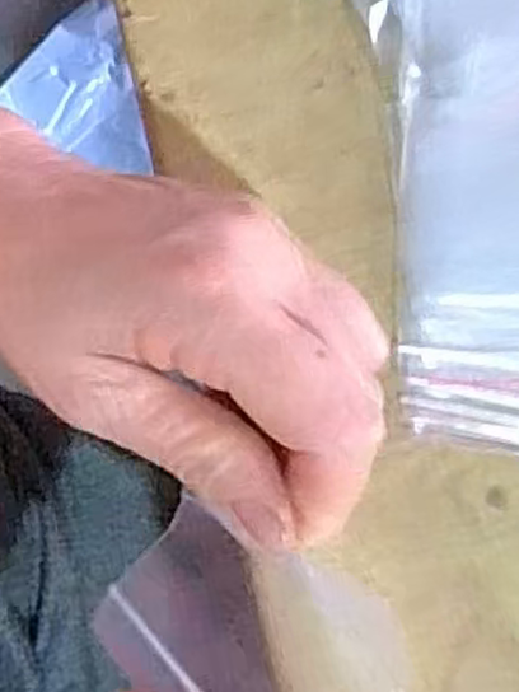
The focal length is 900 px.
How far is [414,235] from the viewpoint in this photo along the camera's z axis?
31.9cm

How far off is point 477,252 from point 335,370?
0.133 metres

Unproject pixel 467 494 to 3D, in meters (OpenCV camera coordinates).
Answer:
(0.063, 0.044, 0.304)

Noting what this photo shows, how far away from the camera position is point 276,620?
0.945 ft

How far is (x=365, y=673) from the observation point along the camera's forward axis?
0.947 ft

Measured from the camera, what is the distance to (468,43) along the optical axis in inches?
12.96

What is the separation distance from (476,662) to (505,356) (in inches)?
3.64

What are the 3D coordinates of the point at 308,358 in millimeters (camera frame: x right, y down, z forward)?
(10, 2, 199)

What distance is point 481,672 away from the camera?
294 mm

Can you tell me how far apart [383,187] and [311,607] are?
14.0cm

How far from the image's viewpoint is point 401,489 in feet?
0.986

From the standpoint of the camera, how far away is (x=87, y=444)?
0.462 meters

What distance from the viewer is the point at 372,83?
1.073 feet

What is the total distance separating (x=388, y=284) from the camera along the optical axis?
31.4 cm

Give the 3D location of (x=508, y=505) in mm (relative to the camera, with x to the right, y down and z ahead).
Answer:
(75, 47, 305)

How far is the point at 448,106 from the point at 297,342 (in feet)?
0.536
